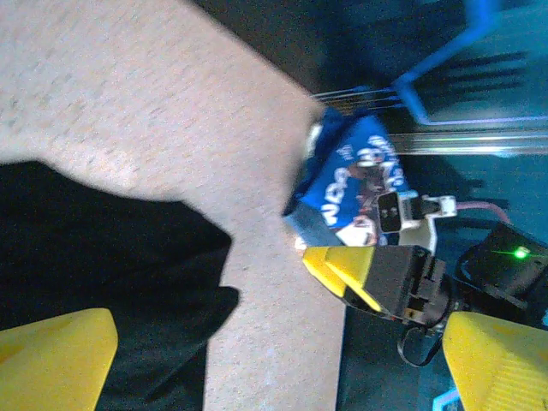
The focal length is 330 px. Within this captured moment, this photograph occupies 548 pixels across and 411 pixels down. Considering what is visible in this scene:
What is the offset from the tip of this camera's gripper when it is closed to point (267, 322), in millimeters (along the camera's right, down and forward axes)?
(-11, 143, 411)

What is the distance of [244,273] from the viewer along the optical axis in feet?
1.475

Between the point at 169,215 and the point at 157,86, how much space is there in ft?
0.404

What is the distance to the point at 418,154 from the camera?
2.441 ft

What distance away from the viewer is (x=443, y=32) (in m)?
0.352

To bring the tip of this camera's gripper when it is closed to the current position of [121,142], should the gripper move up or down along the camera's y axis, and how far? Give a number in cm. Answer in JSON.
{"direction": "up", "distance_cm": 8.9}

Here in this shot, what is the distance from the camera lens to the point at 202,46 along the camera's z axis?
359 millimetres

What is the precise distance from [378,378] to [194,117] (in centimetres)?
70.0

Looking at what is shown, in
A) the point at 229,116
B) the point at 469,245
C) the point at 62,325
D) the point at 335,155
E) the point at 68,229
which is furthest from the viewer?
the point at 469,245

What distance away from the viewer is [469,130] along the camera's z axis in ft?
2.125

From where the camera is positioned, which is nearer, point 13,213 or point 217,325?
point 13,213

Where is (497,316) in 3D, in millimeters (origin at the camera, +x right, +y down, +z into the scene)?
(214, 107, 316)

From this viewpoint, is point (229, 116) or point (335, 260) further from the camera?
point (229, 116)

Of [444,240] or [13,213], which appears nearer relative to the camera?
[13,213]

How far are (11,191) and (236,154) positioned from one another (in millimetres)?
243

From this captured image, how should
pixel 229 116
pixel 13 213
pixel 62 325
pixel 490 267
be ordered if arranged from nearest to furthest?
pixel 62 325 < pixel 13 213 < pixel 490 267 < pixel 229 116

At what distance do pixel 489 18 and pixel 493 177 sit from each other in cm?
42.7

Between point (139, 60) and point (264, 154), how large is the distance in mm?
209

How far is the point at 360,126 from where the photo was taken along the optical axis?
1.710ft

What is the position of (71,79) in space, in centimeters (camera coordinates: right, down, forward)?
(-15.5, -9.6, 25.2)

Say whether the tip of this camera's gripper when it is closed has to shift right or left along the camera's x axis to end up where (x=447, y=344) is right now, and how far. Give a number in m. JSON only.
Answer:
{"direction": "right", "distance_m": 0.047}

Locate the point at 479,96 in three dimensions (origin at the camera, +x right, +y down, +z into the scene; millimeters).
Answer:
(311, -165, 500)

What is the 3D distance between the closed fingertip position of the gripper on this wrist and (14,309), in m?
0.207

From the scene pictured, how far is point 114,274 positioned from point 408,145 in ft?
2.185

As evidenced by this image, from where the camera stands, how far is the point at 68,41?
249mm

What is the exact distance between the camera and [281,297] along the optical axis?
53.3cm

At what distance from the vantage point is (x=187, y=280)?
0.330 metres
